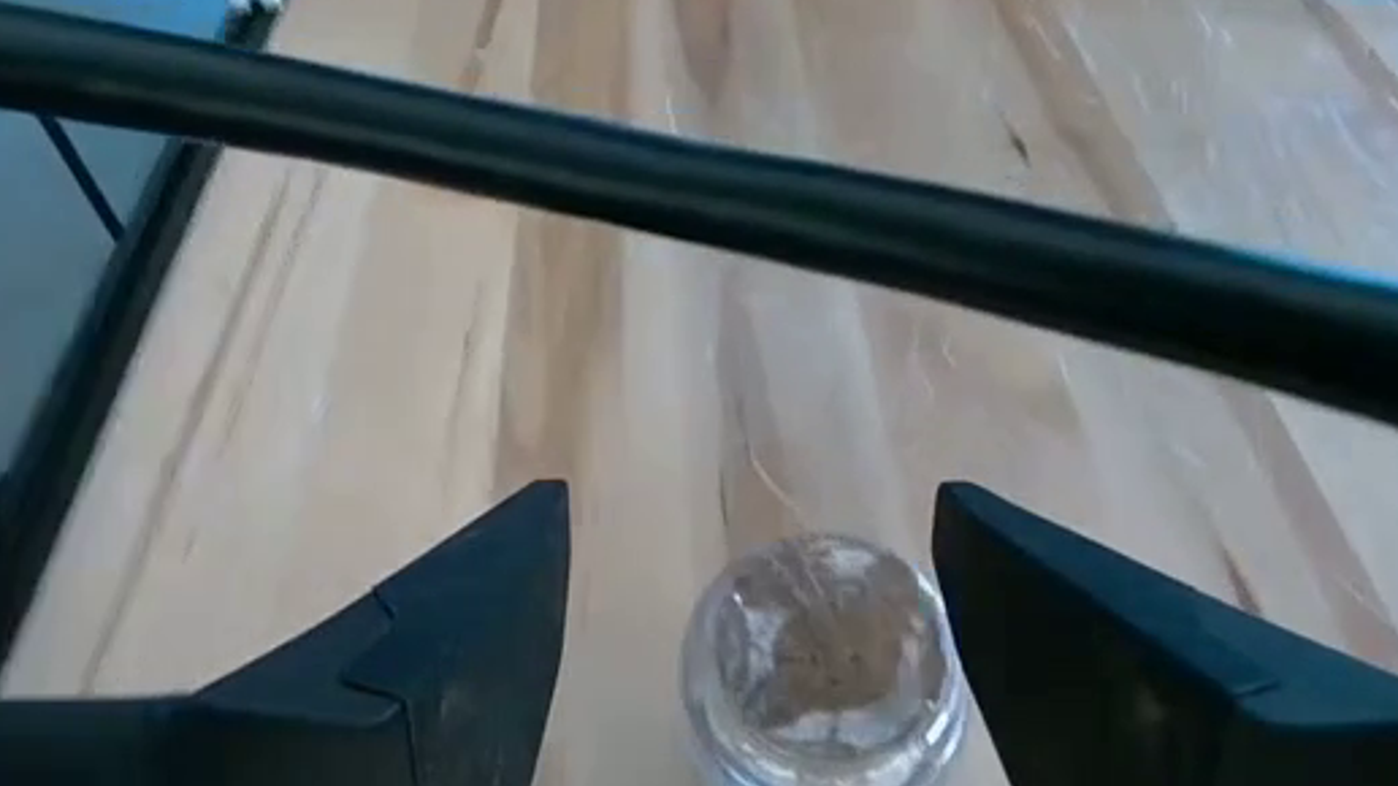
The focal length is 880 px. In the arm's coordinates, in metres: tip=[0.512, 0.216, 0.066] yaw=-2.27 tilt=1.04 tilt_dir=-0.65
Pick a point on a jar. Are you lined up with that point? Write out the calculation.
Jar: at (827, 665)
Spot straight below the gripper: (759, 563)
Gap right in the image: about 0.007 m
Gap up in the image: about -0.013 m
Image right, in the arm's axes = (cos(yaw), sin(yaw)) = (cos(-2.27), sin(-2.27)) = (-0.644, -0.765)
Image up, in the arm's axes = (-sin(yaw), cos(yaw)) = (0.765, -0.644)
Move = gap right * image right + gap up * image up = 0.007 * (-0.644, -0.765) + (-0.013) * (0.765, -0.644) = (-0.014, 0.003) m
Goal = tip + move = (0.512, 0.216) + (-0.014, 0.003) = (0.498, 0.219) m
Length of the move = sqrt((-0.014)^2 + 0.003^2) = 0.014 m
Lined up (within 0.02 m)? 0.014 < 0.02, so yes
